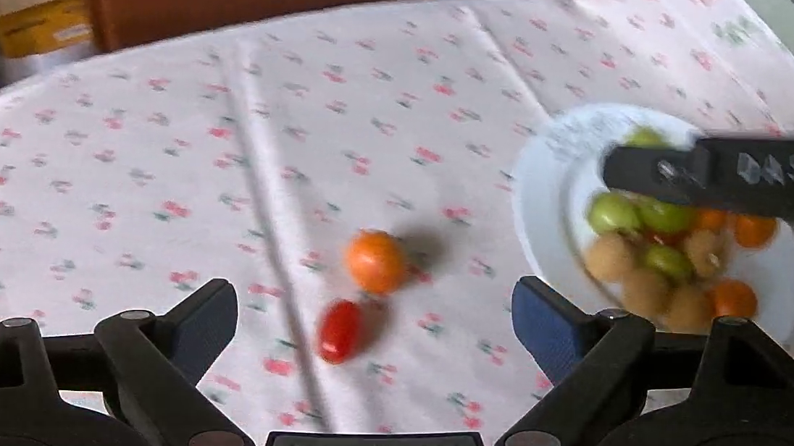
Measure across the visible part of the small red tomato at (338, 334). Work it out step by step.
True size: about 3.0 cm
Endpoints: (337, 363), (341, 299)
Size in the image = sqrt((341 - 337)^2 + (363 - 299)^2) = 64 px
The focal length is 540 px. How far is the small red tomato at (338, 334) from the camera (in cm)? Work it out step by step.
Distance from the camera = focal length * true size / size in the image = 540 * 3.0 / 64 = 25.3 cm
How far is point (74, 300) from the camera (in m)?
0.249
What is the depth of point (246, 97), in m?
0.359
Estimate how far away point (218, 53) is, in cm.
38.5
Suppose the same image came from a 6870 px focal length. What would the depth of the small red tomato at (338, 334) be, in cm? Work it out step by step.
Distance from the camera = focal length * true size / size in the image = 6870 * 3.0 / 64 = 322.0 cm
